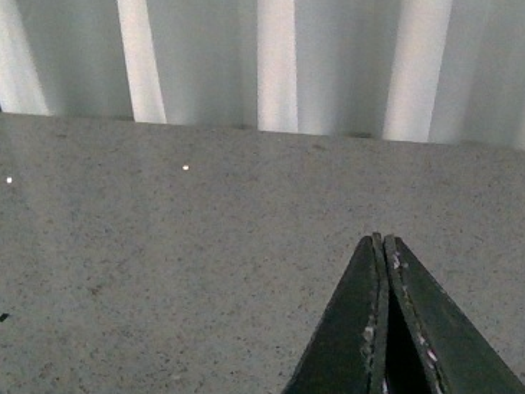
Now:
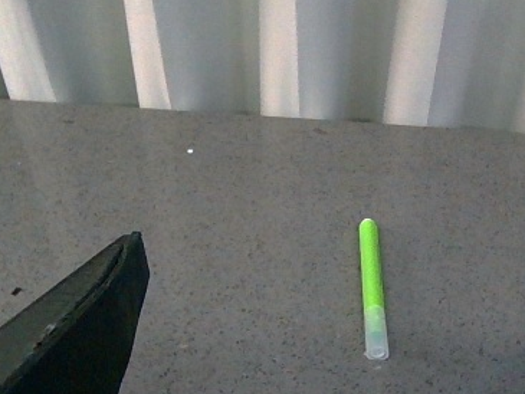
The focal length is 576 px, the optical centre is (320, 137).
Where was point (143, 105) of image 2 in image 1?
[138, 119]
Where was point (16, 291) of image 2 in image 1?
[3, 317]
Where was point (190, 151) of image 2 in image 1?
[185, 168]
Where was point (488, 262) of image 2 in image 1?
[491, 287]
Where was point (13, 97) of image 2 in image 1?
[5, 109]
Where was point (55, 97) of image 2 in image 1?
[48, 110]
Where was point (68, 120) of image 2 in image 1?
[61, 134]
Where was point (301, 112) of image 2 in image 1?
[299, 127]
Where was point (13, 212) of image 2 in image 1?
[2, 231]
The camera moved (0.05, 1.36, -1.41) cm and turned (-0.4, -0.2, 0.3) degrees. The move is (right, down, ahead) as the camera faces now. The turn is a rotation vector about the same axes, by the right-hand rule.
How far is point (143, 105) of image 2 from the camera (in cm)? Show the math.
In image 1: (138, 119)
Lens distortion: small
With the camera's turn undone = (138, 119) rotated by (0.4, 0.2, -0.3) degrees = (140, 116)
Shift in y = 116 − 105 = 11 px
Pixels from centre = 116 − 137 = -21 px
Depth = (focal length × move down − pixels from centre × move ahead) ÷ shift = (576 × 1.36 − (-21) × (-1.41)) ÷ 11 = (783.36 − 29.61) ÷ 11 = 753.75 ÷ 11 = 68.5 cm
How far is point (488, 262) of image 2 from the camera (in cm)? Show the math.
In image 1: (491, 287)
Lens distortion: small
With the camera's turn undone = (491, 287) rotated by (0.4, 0.2, -0.3) degrees = (494, 282)
Shift in y = 282 − 262 = 20 px
Pixels from centre = 282 − 137 = 145 px
Depth = (focal length × move down − pixels from centre × move ahead) ÷ shift = (576 × 1.36 − 145 × (-1.41)) ÷ 20 = (783.36 − (-204.45)) ÷ 20 = 987.81 ÷ 20 = 49.4 cm
